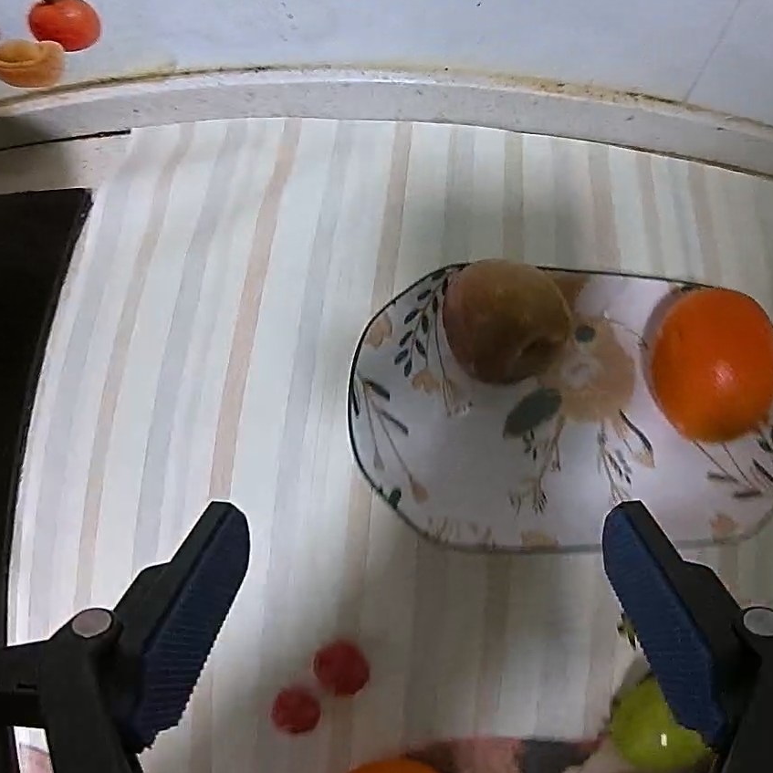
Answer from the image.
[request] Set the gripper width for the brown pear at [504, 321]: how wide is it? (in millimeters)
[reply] About 68mm
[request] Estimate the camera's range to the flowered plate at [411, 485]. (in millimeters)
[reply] About 285mm
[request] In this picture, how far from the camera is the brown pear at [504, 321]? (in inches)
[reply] About 10in
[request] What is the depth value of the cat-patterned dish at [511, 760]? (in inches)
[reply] About 10in
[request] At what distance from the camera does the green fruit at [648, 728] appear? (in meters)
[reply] About 0.22m
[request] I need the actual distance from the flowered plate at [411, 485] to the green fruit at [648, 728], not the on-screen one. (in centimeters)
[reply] About 18cm
